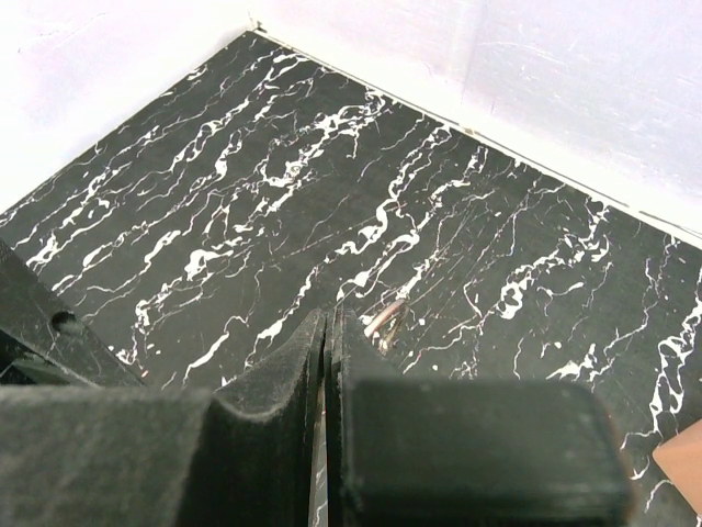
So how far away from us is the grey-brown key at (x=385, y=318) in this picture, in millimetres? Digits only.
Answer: 438
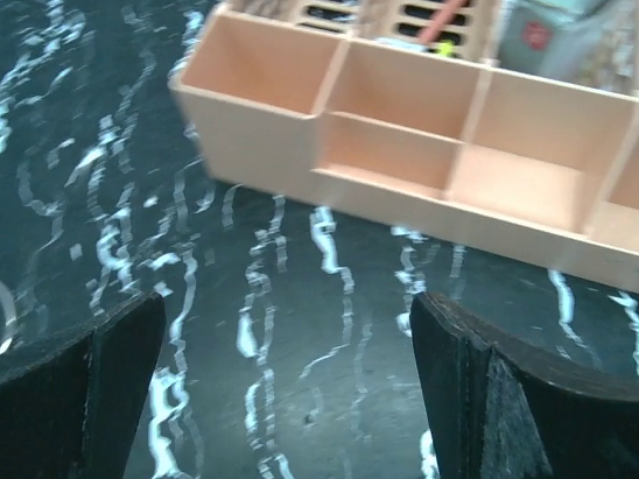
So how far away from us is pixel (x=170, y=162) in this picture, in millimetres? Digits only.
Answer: 334
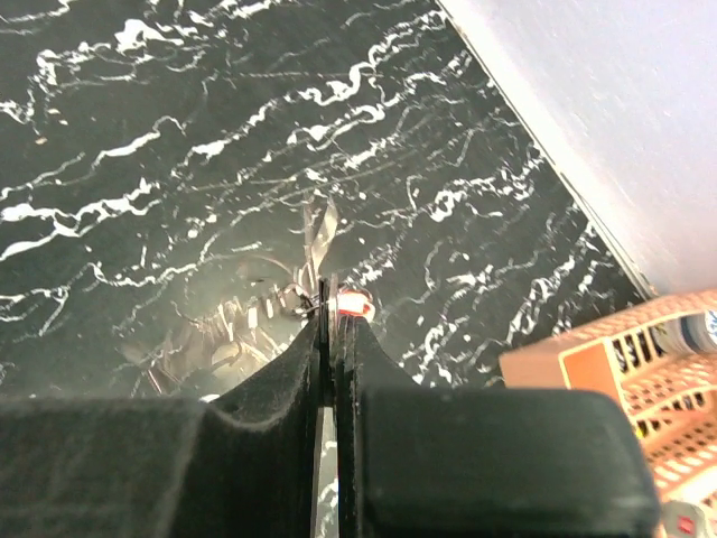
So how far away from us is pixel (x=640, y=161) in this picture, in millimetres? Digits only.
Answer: 523
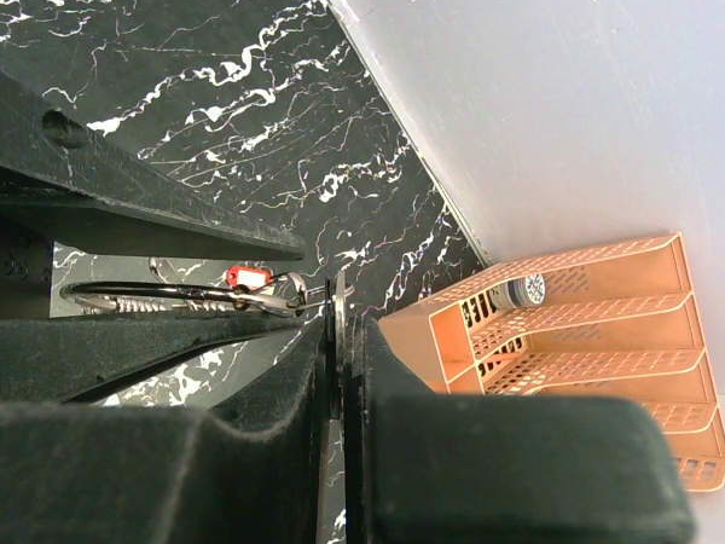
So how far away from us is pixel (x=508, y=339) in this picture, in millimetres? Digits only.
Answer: 646
